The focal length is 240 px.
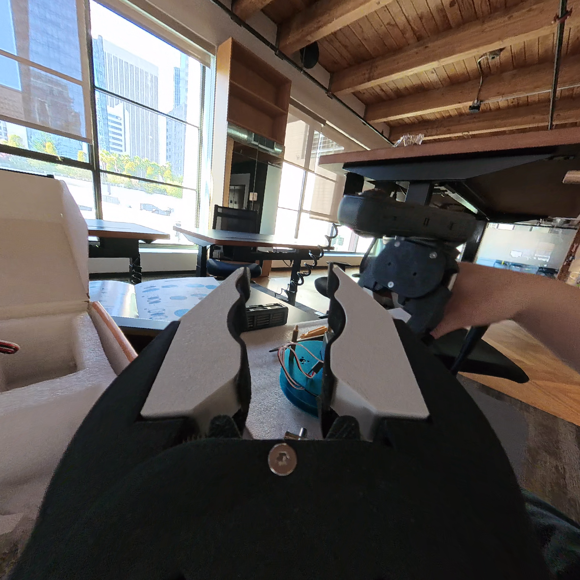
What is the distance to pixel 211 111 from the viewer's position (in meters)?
3.102

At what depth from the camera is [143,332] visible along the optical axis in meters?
0.330

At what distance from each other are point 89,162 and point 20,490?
3.550 meters

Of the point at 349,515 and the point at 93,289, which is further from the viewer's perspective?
the point at 93,289

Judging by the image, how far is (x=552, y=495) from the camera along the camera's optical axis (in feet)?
3.262

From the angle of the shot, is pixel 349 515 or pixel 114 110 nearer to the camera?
pixel 349 515

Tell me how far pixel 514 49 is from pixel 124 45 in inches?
183.20

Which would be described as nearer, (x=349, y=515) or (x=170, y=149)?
(x=349, y=515)

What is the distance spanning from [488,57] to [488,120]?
162.9 cm

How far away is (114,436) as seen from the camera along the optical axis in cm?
5.8

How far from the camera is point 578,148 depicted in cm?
49.5

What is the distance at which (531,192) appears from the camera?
2.837ft

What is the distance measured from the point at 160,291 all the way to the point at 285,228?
176.29 inches

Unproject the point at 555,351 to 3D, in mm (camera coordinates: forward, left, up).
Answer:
(213, -233, -54)

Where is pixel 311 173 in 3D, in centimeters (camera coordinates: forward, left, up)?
(479.4, -43.1, 230.0)

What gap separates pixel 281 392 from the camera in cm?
30.2

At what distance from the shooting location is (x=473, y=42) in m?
2.830

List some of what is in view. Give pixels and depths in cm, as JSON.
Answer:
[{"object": "blue disc", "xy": [298, 376], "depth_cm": 27.3}, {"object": "white foam box", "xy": [40, 282], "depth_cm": 27.3}]
